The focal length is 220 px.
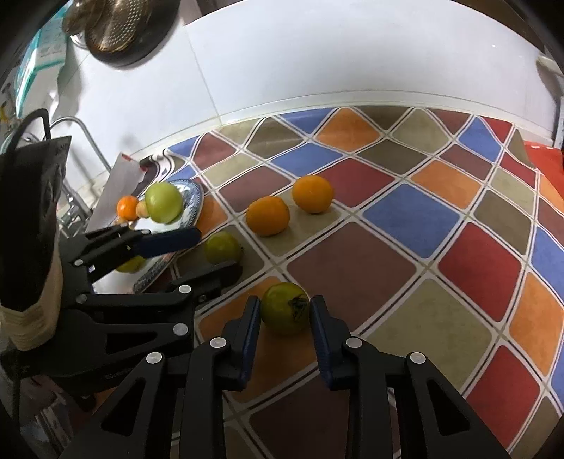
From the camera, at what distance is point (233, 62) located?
234 millimetres

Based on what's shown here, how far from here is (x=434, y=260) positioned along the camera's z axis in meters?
0.128

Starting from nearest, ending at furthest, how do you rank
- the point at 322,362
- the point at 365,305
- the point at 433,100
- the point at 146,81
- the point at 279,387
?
the point at 322,362 → the point at 279,387 → the point at 365,305 → the point at 433,100 → the point at 146,81

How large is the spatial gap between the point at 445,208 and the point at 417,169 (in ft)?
0.213

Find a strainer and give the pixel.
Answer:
(116, 28)

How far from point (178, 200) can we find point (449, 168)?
0.314 metres

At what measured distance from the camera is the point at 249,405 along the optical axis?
9.8 centimetres

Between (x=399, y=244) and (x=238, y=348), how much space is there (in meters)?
0.130

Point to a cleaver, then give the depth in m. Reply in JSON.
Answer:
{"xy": [119, 184], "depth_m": 0.319}

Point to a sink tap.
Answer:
(88, 135)

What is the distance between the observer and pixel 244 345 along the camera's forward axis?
0.262 feet

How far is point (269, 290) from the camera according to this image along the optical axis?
121 mm

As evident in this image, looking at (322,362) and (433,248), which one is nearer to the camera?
(322,362)

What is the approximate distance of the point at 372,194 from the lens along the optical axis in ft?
0.608

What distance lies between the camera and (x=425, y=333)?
0.101 meters

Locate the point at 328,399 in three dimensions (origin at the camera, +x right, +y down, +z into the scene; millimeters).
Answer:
(23, 84, 93)

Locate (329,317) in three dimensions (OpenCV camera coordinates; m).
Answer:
(0.021, 0.035, 0.097)

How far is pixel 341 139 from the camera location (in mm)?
265

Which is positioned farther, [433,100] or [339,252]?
[433,100]

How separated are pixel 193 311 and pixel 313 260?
0.089 m
